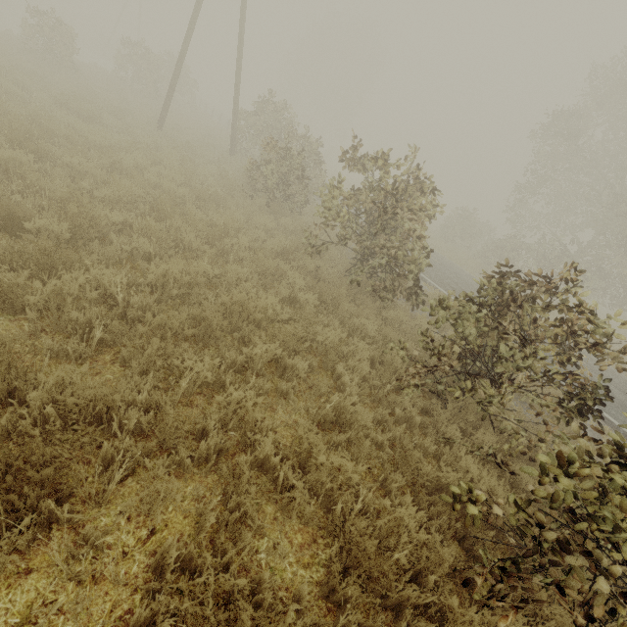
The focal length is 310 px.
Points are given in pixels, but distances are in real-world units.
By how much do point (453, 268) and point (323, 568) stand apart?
16.1 metres

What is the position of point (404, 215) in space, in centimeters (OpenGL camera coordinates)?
(203, 220, -701)

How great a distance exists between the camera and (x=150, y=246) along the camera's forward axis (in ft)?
18.2

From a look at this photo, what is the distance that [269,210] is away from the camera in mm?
11477

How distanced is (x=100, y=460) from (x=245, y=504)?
1276 mm

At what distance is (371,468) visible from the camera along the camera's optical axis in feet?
13.2

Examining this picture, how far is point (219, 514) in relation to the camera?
2732mm

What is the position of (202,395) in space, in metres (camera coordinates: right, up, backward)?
(-1.36, -1.00, -3.84)

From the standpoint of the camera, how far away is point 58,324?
12.1 ft

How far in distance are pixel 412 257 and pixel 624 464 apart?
5156 millimetres

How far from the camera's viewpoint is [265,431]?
11.6 feet

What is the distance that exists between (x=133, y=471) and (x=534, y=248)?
2562 centimetres

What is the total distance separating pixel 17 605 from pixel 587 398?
5.83 meters

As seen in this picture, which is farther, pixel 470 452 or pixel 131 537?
pixel 470 452

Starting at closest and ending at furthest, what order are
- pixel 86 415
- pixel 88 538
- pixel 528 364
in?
1. pixel 88 538
2. pixel 86 415
3. pixel 528 364

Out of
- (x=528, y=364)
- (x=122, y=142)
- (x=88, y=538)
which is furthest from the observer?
(x=122, y=142)

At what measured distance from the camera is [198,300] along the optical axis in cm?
508

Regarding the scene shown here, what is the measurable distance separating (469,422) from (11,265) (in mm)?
7177

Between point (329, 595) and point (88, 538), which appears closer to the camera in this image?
point (88, 538)

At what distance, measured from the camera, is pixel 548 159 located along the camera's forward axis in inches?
779

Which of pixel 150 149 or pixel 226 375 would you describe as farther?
pixel 150 149

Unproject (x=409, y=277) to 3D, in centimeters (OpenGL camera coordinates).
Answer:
(223, 83, -725)

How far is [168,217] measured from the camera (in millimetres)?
6551
